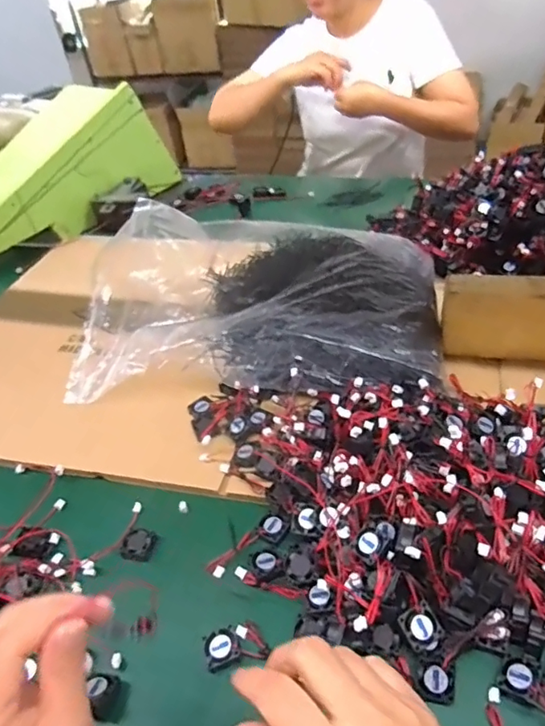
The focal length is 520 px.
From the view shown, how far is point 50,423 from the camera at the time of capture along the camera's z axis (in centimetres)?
76.8

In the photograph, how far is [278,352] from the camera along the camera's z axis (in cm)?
54.3

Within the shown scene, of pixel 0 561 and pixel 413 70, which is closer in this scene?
pixel 0 561

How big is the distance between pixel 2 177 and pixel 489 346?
0.942m

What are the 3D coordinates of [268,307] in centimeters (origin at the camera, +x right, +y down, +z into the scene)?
(-0.3, -5.9, 56.9)

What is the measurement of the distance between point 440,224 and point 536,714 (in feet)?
1.908

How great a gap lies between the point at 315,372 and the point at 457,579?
244mm

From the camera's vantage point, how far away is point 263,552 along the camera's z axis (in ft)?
1.433

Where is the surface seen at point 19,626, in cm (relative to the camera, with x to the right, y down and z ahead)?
(-11.6, 12.2, 24.5)

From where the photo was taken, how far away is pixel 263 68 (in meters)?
1.203

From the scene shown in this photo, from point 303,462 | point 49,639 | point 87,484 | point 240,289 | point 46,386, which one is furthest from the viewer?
point 46,386

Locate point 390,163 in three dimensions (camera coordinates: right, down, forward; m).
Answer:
(0.274, -0.457, 1.195)

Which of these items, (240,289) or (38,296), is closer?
(240,289)

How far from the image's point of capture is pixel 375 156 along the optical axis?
1.177m

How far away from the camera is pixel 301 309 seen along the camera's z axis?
561mm

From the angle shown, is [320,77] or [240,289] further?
[320,77]

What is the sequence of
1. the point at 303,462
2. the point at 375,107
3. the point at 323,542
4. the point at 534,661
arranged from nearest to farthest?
the point at 534,661 < the point at 323,542 < the point at 303,462 < the point at 375,107

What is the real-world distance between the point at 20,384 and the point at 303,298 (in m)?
0.442

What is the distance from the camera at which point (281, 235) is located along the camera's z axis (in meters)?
0.726

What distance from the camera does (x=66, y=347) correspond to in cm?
69.6

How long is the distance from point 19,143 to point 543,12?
2277 mm

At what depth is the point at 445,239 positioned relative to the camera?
2.326 ft

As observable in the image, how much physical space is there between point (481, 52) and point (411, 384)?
8.334 feet
